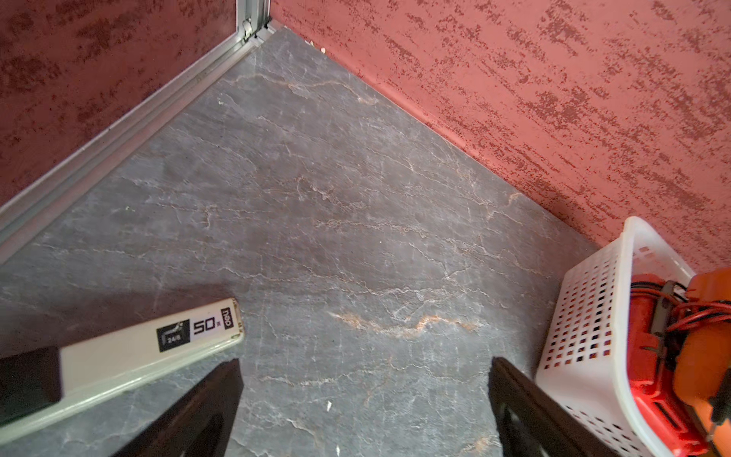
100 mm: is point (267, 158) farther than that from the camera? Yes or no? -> yes
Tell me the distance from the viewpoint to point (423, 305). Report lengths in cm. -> Depth: 27.5 cm.
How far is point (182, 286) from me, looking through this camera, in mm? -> Somewhere near 196 mm.
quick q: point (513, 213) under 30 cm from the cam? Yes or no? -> no
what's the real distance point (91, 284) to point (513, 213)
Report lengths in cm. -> roughly 48.1 cm
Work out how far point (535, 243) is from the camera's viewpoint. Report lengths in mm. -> Depth: 396 mm.
